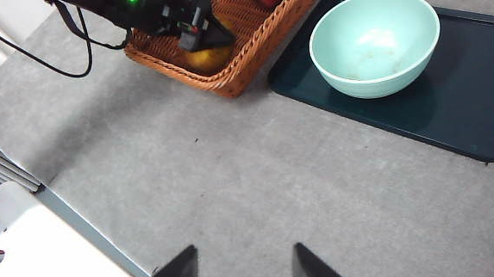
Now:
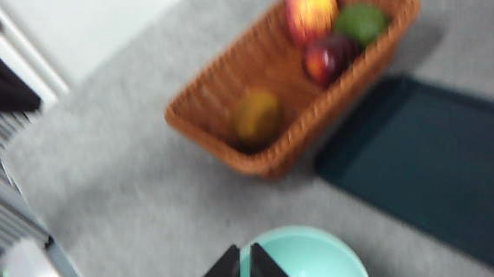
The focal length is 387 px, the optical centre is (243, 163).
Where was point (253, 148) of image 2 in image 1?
[210, 70]
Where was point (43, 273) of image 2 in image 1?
[29, 204]
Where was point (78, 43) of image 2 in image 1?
out of view
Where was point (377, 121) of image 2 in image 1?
hidden
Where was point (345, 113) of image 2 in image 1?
[292, 30]
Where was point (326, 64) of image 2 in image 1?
out of view
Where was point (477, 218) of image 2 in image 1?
[404, 103]
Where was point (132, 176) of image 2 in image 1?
[101, 112]
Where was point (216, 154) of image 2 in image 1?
[178, 77]
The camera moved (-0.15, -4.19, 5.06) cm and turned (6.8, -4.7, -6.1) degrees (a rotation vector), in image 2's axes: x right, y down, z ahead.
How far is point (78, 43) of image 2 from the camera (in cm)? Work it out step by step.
Match in image 1: out of view, so can't triangulate
Depth by eye ~ 135.6 cm
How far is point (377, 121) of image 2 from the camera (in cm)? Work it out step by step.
Match in image 1: hidden, so can't triangulate
Depth by eye ~ 43.6 cm
